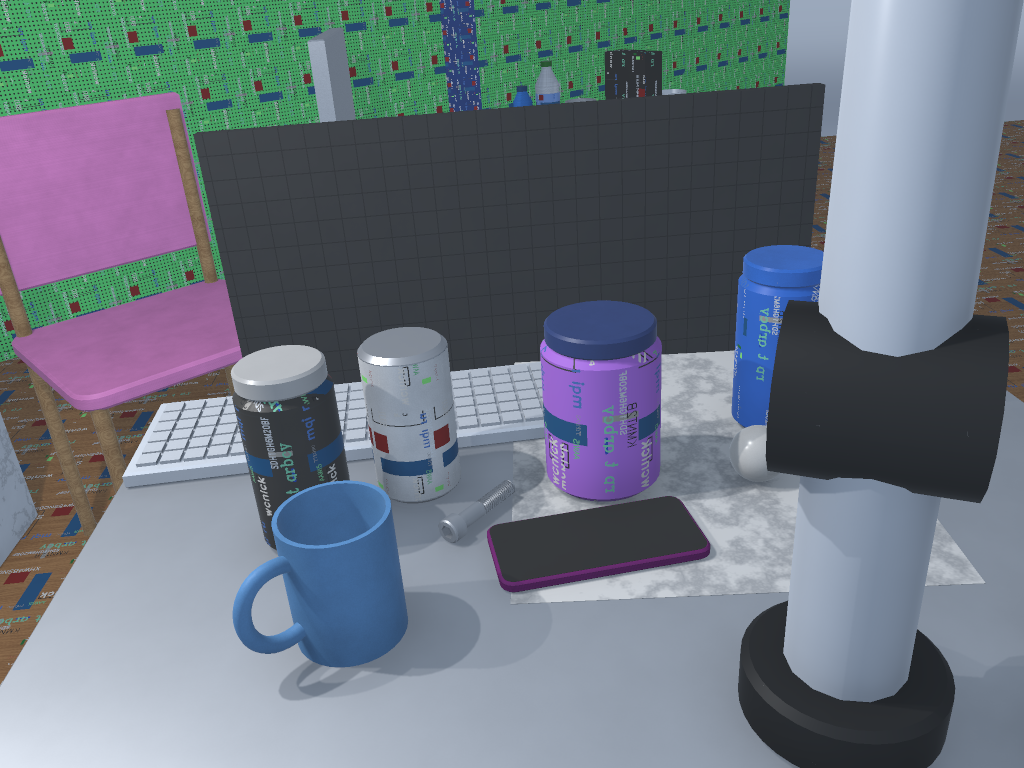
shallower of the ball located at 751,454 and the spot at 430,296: The ball located at 751,454.
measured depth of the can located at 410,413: 0.619 m.
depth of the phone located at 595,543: 0.583 m.
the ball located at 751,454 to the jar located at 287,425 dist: 0.330 m.
